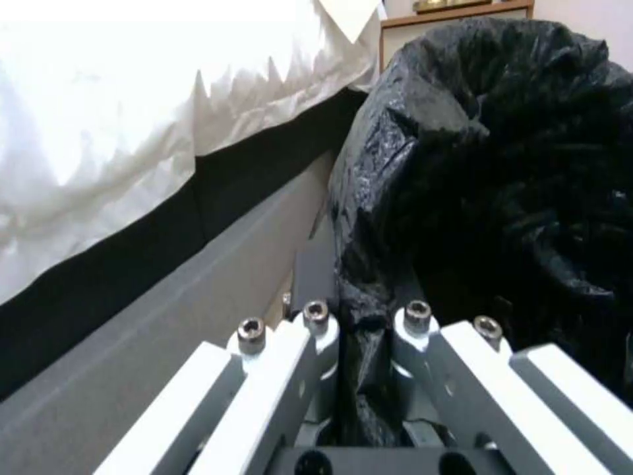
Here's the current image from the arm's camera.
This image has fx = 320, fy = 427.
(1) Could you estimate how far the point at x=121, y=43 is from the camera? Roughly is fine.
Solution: About 15 in
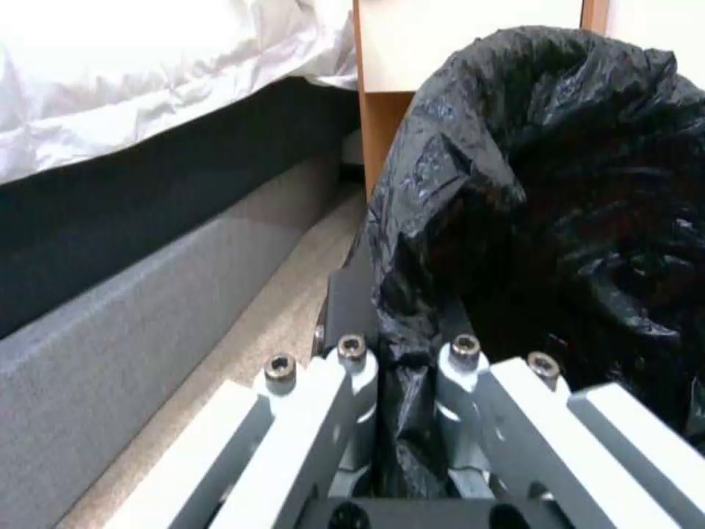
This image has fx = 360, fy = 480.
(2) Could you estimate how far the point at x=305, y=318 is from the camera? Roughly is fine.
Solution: About 28 in
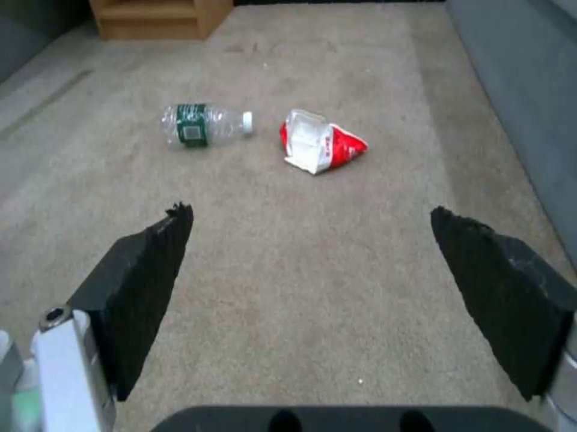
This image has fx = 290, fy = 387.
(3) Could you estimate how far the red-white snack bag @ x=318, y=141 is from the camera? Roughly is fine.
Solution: About 20 in
